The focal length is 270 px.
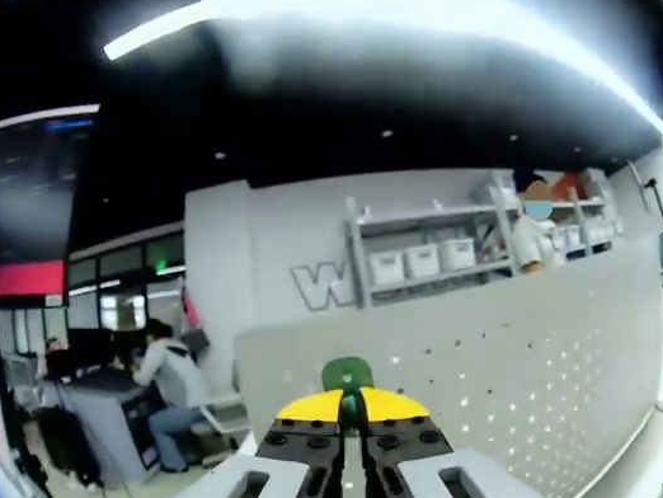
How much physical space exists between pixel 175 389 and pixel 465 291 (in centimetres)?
194.7

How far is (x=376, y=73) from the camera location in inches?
66.09

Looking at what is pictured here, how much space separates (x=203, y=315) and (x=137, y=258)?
6.092 feet

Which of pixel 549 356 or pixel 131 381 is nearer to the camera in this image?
pixel 549 356

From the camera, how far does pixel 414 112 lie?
6.950 ft

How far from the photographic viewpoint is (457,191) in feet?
9.922

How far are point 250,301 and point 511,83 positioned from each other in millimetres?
3185

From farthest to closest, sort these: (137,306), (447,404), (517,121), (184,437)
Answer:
(137,306) → (517,121) → (184,437) → (447,404)

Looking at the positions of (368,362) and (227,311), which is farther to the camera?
(227,311)

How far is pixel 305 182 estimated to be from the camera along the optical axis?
9.863 feet

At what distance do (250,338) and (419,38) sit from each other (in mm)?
2026

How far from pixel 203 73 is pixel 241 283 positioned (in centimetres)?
189.5

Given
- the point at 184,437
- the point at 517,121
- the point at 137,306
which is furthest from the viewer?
the point at 137,306

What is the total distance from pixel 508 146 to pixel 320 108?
2311 millimetres

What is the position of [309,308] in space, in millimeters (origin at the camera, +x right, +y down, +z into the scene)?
(-227, 592, 2674)

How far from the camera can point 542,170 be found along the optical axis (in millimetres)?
3076

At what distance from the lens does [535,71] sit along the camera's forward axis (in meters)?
1.469

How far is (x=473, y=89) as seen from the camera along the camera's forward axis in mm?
1806

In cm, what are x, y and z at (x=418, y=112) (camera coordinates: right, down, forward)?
(75.9, -123.6, 211.5)

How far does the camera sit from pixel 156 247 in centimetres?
326.9

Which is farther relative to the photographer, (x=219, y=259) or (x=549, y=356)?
(x=219, y=259)

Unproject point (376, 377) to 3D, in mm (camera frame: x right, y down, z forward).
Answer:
(31, 91, 174)

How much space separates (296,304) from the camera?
105.93 inches
